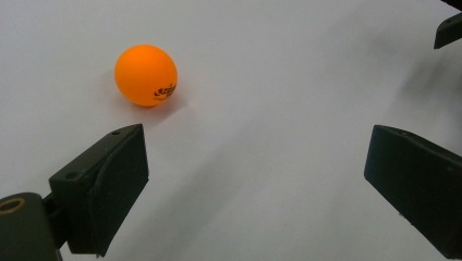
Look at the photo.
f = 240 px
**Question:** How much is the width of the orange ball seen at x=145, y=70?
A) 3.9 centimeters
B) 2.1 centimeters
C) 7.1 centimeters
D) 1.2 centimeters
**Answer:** A)

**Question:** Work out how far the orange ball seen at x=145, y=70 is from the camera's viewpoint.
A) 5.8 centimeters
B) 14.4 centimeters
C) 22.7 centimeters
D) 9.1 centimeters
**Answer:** B)

